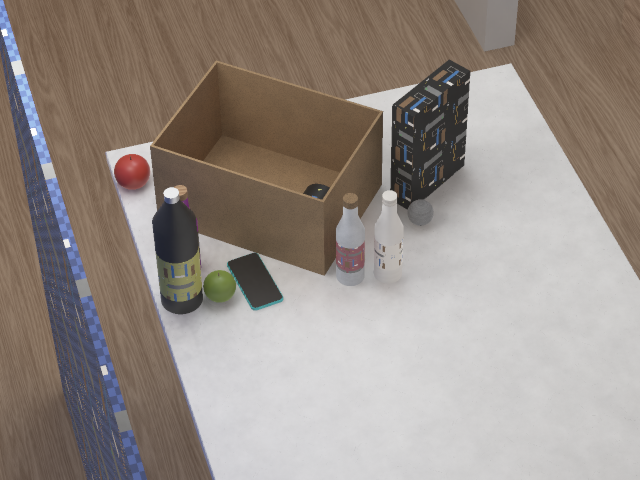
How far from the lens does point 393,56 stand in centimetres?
546.6

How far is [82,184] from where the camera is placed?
5.09 m

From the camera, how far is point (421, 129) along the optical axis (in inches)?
146.95

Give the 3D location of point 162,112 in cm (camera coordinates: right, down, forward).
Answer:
(-46.9, -38.0, 530.2)

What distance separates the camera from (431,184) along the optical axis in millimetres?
3896

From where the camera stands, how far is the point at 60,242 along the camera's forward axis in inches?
126.50

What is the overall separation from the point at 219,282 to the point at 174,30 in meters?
2.06

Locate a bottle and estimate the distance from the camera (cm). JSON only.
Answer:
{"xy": [350, 244], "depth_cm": 364.0}

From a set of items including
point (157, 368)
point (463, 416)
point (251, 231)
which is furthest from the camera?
point (157, 368)

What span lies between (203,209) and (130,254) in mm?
1161

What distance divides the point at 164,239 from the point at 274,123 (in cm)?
53.6

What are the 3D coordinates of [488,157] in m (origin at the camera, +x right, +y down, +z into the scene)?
(0.378, -0.185, 3.996)

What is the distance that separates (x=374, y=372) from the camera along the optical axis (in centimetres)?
357.0

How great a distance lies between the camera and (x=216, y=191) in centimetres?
371.9

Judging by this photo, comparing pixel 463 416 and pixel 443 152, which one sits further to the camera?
pixel 443 152

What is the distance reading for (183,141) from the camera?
151.85 inches

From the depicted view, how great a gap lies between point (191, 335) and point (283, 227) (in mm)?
296

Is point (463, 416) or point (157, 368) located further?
point (157, 368)
